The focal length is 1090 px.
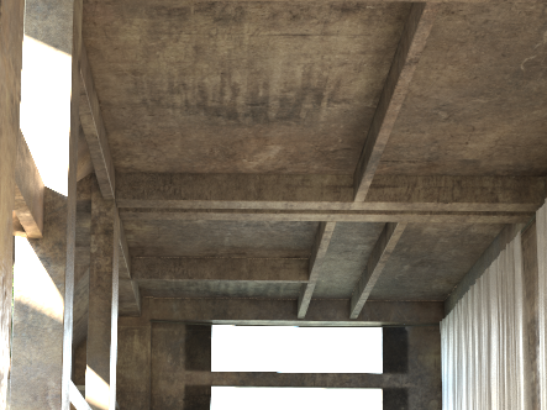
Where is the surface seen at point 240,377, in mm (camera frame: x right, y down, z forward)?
(-881, 4627, 29533)

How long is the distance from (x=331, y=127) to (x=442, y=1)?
517 centimetres

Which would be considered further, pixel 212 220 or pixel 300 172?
pixel 212 220

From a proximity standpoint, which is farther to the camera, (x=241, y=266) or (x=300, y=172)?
(x=241, y=266)

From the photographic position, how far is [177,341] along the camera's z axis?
1173 inches

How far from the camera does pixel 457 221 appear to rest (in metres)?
22.3

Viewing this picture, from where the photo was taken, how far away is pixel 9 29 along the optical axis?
6.62 metres

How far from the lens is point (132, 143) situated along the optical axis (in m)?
20.0

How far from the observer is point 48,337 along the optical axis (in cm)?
1271

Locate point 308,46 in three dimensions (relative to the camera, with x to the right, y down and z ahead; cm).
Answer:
(48, -222, 1672)

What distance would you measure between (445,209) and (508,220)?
4.86 ft

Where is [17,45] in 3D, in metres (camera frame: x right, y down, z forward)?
(-1.56, -0.96, 6.89)

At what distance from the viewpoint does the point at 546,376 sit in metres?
19.9

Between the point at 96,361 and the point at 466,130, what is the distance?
7.69m

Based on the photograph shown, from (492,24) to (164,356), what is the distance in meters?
16.0

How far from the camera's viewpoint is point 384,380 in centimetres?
2972

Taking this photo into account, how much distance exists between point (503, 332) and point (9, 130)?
18061 millimetres

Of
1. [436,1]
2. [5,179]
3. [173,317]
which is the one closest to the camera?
[5,179]

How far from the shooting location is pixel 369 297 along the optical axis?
29.8 m

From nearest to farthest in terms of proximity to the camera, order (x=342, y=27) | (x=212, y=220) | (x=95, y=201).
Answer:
1. (x=342, y=27)
2. (x=95, y=201)
3. (x=212, y=220)

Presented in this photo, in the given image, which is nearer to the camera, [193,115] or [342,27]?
[342,27]

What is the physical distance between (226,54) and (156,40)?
43.5 inches

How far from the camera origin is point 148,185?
2116 cm
